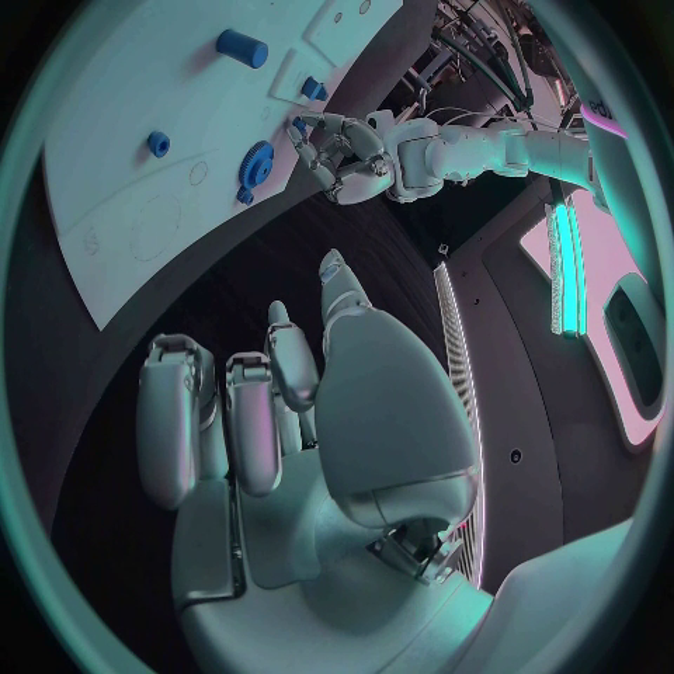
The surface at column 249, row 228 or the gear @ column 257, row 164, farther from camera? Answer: The farther one is the surface at column 249, row 228.
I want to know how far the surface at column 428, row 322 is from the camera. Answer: 2.164 m or so.
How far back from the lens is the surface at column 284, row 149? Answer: 0.255 m or so.
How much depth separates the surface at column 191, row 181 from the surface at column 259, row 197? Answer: My estimate is 0.166 m.
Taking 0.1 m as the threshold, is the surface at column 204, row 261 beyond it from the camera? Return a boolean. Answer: true
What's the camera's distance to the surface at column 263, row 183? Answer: That's 0.280 m.
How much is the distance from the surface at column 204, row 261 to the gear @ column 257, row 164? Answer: It comes to 0.168 m.
